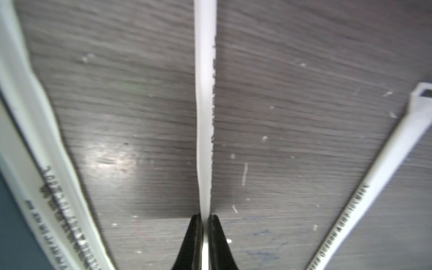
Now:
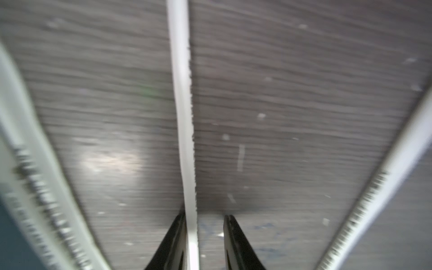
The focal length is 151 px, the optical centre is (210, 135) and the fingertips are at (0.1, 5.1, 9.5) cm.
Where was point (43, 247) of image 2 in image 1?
[60, 258]
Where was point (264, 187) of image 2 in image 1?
[263, 199]
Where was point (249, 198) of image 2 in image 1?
[250, 208]
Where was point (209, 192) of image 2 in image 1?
[215, 204]
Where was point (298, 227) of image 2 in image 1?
[291, 233]
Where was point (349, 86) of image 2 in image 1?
[339, 114]
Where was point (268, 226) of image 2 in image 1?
[266, 233]
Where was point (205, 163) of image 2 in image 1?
[214, 179]
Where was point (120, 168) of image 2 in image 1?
[135, 183]
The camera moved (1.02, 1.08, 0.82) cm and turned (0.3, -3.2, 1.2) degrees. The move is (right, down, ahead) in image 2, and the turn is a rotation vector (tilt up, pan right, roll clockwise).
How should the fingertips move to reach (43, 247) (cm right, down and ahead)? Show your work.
Same point in image 1: (60, 258)
Lens distortion: small
Corrected for the turn = (60, 258) rotated by (-0.3, 3.2, -1.2) degrees = (78, 256)
Parallax in x = 78 - 43 = 35 px
Pixels from centre = 78 - 210 = -132 px
Depth = (focal length · move right - pixels from centre · move ahead) / parallax = (151 · 1.02 - (-132) · 0.82) / 35 = (154.02 - (-108.24)) / 35 = 262.26 / 35 = 7.5 cm
Right of the camera ≈ -8.3 cm
Down from the camera ≈ 5.2 cm
From the fingertips = (right, down, depth) - fingertips = (-8.3, 5.2, 7.5) - (0.1, 5.1, 9.5) = (-8.4, 0.1, -2.0) cm
Would closing now pinch that exact spot? no
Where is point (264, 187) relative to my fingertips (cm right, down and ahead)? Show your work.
Same point in image 1: (263, 199)
Lens distortion: small, but non-square pixels can throw off triangulation
Depth by eye ≈ 9.6 cm
Right of the camera ≈ 3.4 cm
Down from the camera ≈ 3.1 cm
From the fingertips = (right, down, depth) - fingertips = (3.4, 3.1, 9.6) - (0.1, 5.1, 9.5) = (3.3, -2.0, 0.1) cm
Would closing now pinch that exact spot? maybe
